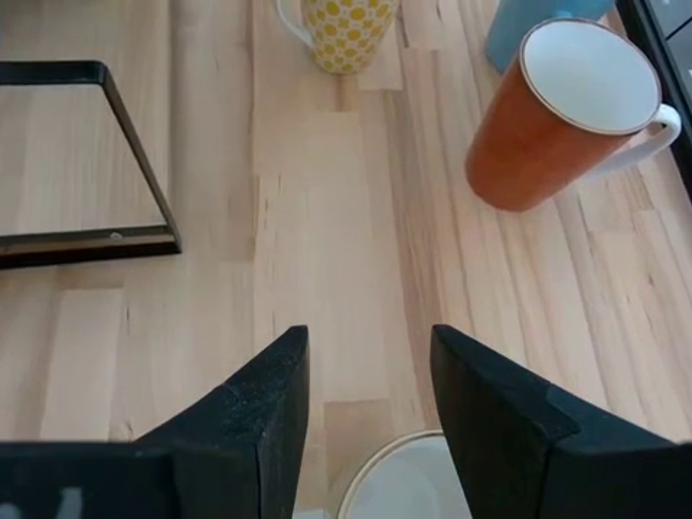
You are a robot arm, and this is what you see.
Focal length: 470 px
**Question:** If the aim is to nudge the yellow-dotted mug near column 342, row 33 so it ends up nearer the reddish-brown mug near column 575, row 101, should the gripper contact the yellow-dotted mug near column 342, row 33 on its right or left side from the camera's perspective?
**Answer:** left

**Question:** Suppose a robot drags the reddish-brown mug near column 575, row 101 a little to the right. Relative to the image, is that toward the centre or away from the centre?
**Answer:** away from the centre

